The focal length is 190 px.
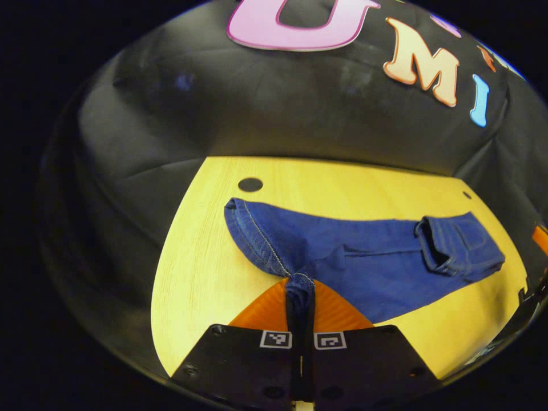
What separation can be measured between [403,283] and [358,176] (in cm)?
36.2

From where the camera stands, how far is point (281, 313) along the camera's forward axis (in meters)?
0.087

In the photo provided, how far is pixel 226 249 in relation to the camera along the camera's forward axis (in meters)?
0.267

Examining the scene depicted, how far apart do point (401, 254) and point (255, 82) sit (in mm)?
483

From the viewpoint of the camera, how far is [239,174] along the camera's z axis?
17.36 inches

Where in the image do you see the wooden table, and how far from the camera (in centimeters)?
(197, 273), 22.9 centimeters

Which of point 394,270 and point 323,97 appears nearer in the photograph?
point 394,270

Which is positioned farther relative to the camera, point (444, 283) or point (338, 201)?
point (338, 201)

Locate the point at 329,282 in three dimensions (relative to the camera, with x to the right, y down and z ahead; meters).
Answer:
(0.070, 0.117, 0.215)

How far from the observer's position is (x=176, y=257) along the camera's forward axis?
24.9 cm

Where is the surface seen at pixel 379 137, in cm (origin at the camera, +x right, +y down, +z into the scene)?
(28.9, -22.3, 42.2)

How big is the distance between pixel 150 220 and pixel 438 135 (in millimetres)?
1104

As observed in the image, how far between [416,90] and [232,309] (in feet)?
2.175

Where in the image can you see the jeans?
(362,257)

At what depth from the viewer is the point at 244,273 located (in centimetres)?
23.5

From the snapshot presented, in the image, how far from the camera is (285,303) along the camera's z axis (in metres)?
0.098

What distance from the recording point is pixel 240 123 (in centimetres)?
40.1

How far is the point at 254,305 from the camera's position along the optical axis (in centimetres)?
9.7

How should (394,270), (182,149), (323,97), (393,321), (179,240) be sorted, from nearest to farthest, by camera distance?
(393,321)
(394,270)
(179,240)
(323,97)
(182,149)
